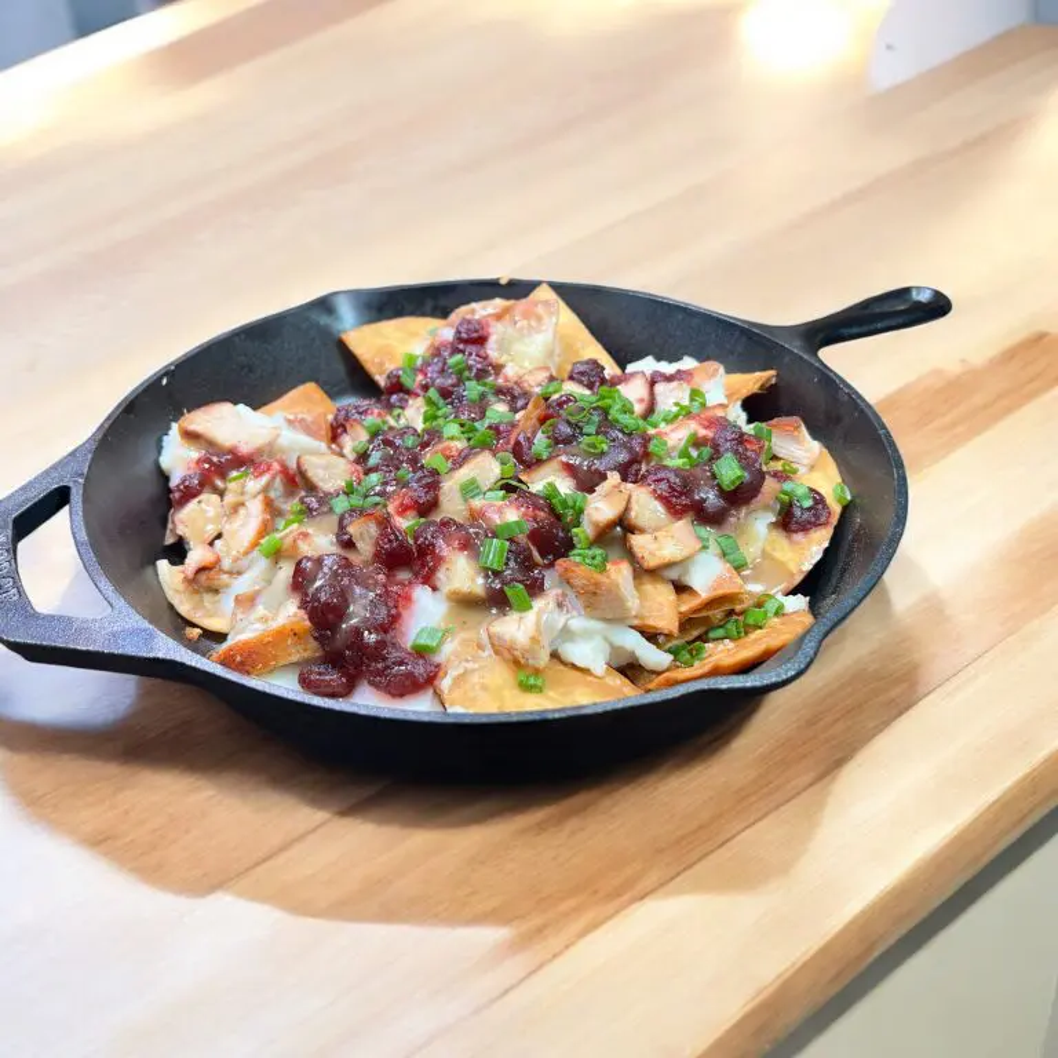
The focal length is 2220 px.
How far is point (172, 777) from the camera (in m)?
0.863
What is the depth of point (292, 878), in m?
0.821
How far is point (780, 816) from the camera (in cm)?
83.4
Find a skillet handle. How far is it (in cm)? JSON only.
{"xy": [875, 316], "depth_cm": 97.8}
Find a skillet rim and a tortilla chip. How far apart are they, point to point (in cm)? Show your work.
Skillet rim: at (711, 683), depth ≈ 77.1 cm
Tortilla chip: at (503, 689), depth ≈ 81.9 cm
Offset across the image ≈ 7.3 cm
Depth offset = 81.9 - 77.1 = 4.8 cm
Distance = √(offset across the image² + depth offset²) = √(7.3² + 4.8²) = 8.7 cm
